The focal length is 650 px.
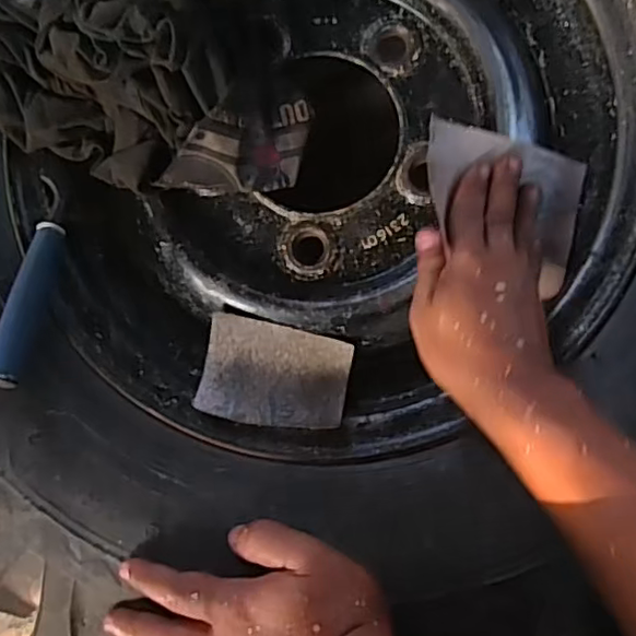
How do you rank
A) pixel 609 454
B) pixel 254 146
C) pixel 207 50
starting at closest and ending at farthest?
pixel 609 454 → pixel 207 50 → pixel 254 146

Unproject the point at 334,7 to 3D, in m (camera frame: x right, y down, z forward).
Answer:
(0.012, -0.227, 0.464)

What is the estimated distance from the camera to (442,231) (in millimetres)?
396

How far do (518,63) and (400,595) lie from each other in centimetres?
34.9

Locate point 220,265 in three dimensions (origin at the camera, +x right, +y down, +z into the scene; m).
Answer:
(-0.069, -0.038, 0.457)

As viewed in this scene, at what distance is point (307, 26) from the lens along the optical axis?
0.464 m

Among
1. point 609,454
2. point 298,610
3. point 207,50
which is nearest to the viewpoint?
point 609,454

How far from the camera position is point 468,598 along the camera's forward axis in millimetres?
382

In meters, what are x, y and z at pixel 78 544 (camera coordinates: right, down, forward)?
(-0.149, 0.141, 0.410)

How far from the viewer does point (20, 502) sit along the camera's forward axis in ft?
1.348

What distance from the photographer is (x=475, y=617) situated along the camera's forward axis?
383 millimetres

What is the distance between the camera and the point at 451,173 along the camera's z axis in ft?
1.349

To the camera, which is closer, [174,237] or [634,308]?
[634,308]

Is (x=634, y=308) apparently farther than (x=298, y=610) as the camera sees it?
Yes

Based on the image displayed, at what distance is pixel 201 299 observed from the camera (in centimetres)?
45.7

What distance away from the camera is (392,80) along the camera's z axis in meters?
0.456

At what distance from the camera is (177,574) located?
1.260 ft

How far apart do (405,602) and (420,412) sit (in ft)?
0.371

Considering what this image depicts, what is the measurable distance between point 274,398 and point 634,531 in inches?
9.17

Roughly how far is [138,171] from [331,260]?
14.5cm

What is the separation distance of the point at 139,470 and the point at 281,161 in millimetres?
227

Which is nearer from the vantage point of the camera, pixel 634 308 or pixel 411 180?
pixel 634 308

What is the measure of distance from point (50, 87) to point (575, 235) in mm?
376
